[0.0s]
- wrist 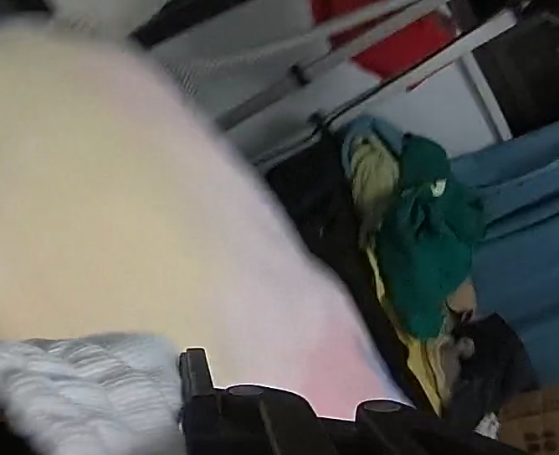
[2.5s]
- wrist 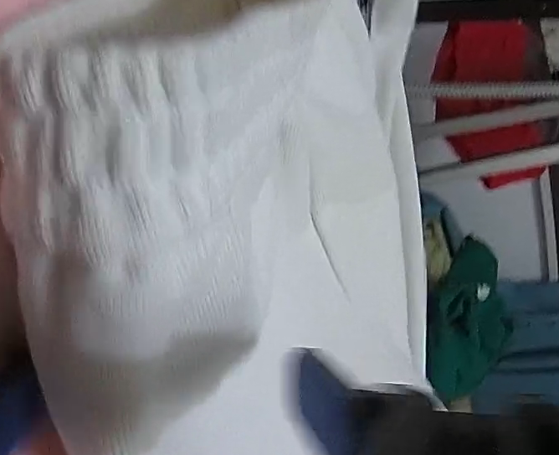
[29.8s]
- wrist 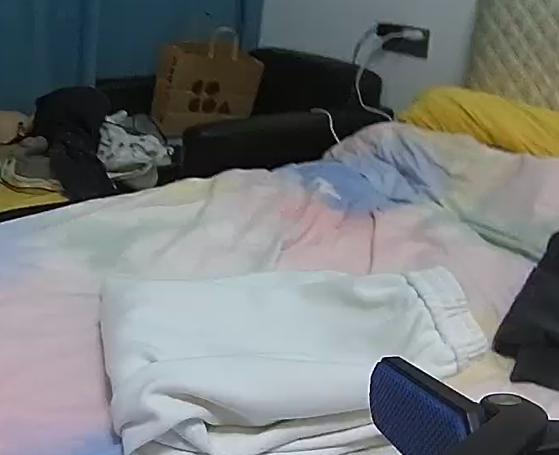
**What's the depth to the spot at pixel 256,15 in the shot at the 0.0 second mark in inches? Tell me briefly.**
Depth: 61.5 inches.

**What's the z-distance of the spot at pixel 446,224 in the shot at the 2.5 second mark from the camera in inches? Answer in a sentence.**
I'd estimate 65.1 inches.

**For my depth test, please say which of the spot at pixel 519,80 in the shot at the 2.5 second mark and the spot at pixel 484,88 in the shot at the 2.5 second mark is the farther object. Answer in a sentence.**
The spot at pixel 519,80 in the shot at the 2.5 second mark is further away.

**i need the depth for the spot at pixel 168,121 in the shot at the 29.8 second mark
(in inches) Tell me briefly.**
Around 82.8 inches.

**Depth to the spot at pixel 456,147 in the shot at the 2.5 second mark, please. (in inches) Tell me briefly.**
About 56.3 inches.

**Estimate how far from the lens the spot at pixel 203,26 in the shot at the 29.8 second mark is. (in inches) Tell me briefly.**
93.5 inches.

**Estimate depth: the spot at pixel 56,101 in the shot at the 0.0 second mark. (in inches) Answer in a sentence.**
It's 14.6 inches away.

